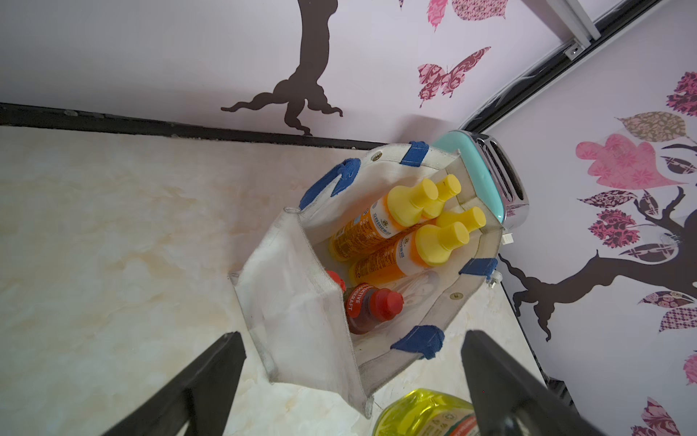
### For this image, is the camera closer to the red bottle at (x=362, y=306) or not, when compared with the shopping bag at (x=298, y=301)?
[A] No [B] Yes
A

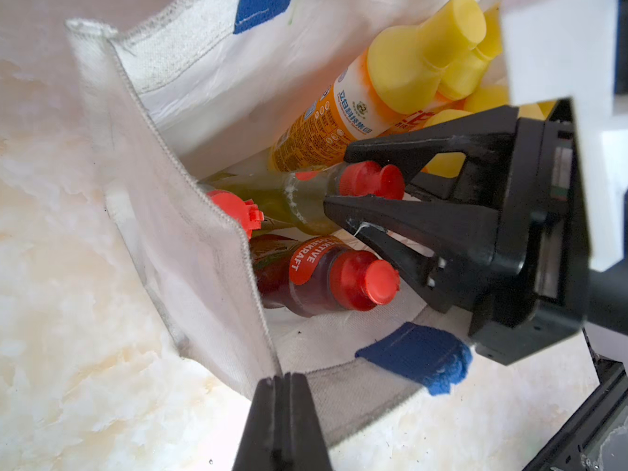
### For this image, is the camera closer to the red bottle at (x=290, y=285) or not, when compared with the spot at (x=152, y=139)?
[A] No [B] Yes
A

